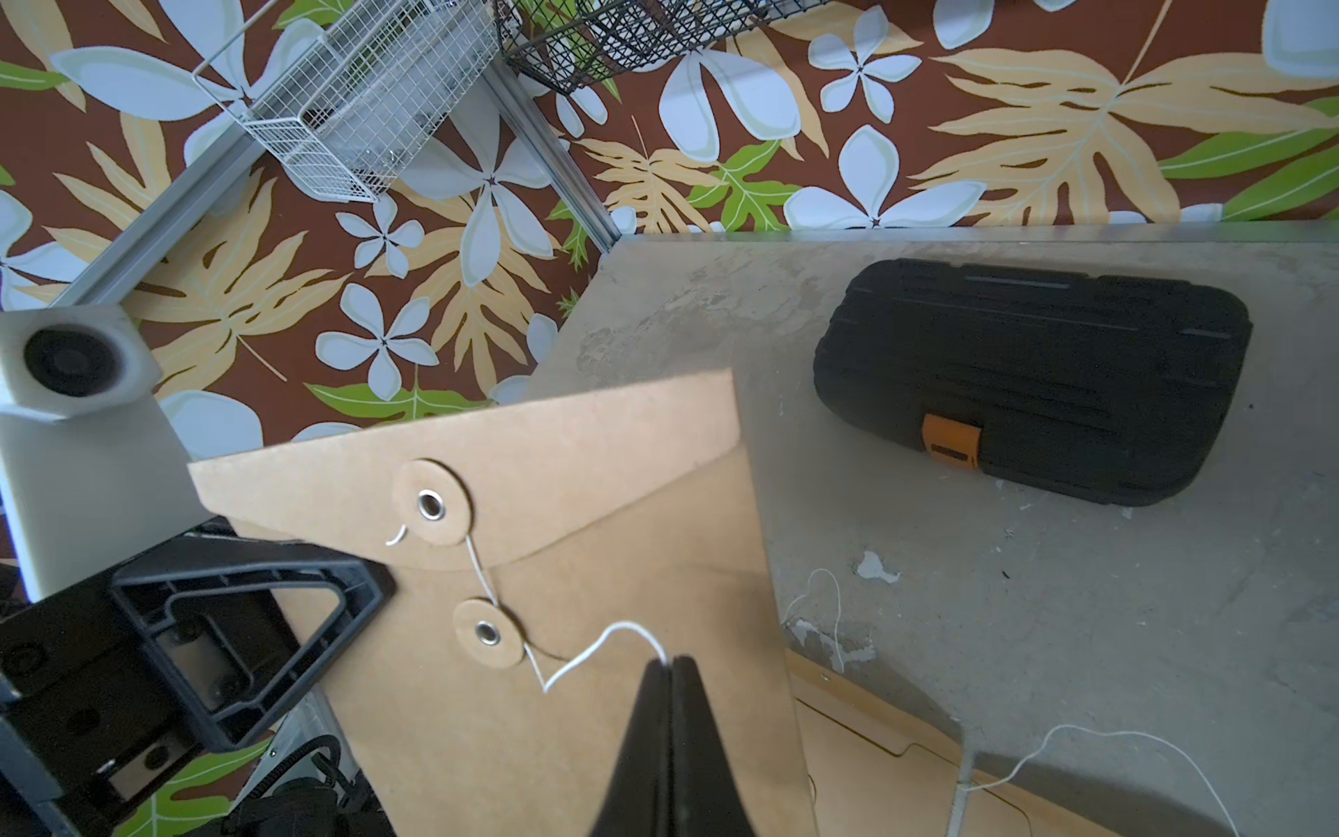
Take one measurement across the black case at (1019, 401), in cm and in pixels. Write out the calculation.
Physical span ≈ 15.0 cm
Edge pixels: (1002, 478), (1049, 270)
Span in the image = √((1049 − 1002)² + (478 − 270)²) = 213 px
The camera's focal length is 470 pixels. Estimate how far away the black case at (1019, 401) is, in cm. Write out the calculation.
Depth = focal length × physical span ÷ span in the image = 470 × 15.0 ÷ 213 = 33.1 cm
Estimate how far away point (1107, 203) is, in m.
0.423
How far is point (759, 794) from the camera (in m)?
0.130
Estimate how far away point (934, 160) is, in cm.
47.4
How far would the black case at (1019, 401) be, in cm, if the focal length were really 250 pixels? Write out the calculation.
Depth = focal length × physical span ÷ span in the image = 250 × 15.0 ÷ 213 = 17.6 cm
